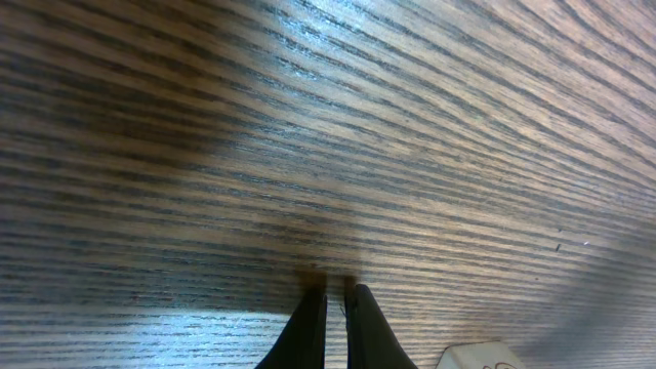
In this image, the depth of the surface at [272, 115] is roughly 2.8 inches.
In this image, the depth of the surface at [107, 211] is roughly 2.7 inches.
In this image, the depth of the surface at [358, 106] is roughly 3.0 inches.
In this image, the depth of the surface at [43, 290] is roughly 2.8 inches.
